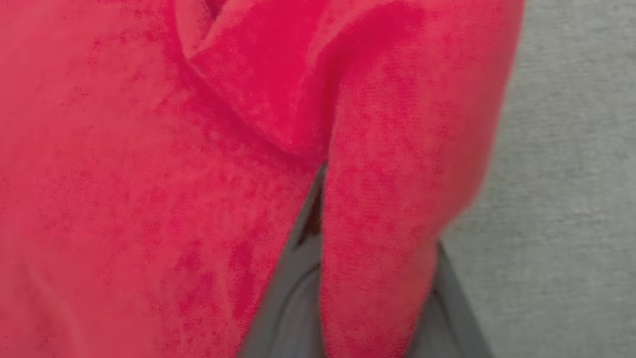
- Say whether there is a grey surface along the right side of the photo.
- Yes, there is
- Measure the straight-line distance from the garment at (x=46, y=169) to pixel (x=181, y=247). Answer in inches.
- approximately 1.9 inches
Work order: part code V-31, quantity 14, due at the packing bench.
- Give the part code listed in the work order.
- V-31
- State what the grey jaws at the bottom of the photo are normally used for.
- Gripping and holding things
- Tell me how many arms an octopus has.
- An octopus has eight arms.
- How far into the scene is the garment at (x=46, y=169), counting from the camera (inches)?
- approximately 6.0 inches
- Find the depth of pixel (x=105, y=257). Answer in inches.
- approximately 5.8 inches
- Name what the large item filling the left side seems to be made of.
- Soft, plush fabric
